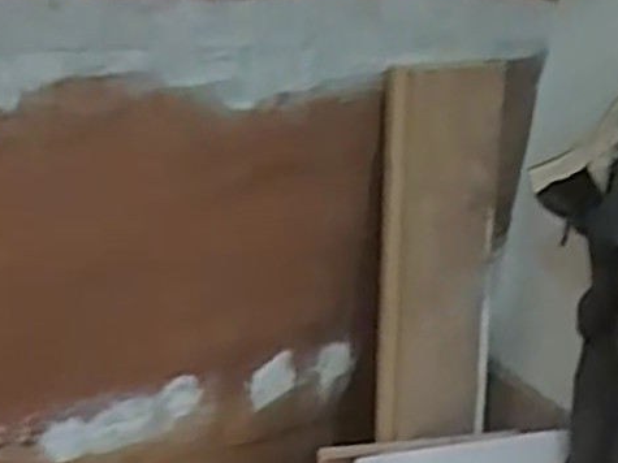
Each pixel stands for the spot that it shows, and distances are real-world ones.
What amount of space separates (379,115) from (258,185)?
21.9 cm

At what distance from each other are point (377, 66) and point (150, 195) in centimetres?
37.3

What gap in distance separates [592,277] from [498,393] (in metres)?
0.343

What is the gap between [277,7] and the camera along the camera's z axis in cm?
124.2

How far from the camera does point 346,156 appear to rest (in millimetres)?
1505

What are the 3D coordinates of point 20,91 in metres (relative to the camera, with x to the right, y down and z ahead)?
(-0.344, -0.167, 1.187)

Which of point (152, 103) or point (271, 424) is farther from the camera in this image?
point (271, 424)

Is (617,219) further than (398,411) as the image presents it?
No

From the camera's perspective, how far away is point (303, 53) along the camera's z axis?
52.37 inches

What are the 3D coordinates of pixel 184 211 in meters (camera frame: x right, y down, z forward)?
(-0.178, -0.029, 1.413)

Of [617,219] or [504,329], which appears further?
[504,329]

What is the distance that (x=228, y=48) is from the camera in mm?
1241

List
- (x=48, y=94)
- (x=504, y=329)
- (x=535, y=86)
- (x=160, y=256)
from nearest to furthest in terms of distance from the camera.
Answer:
1. (x=48, y=94)
2. (x=160, y=256)
3. (x=535, y=86)
4. (x=504, y=329)

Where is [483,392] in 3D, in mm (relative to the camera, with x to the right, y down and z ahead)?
(330, 304, 1862)

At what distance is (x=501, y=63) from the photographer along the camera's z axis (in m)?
1.552

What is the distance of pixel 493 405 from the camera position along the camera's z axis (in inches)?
73.26

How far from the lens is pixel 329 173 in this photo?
4.923 ft

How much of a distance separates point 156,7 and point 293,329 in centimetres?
69.7

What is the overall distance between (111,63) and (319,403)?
2.683 ft

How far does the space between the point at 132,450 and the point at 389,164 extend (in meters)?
0.622

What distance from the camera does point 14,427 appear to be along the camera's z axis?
57.32 inches

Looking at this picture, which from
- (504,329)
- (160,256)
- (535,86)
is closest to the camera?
(160,256)

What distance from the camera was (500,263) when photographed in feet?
5.517
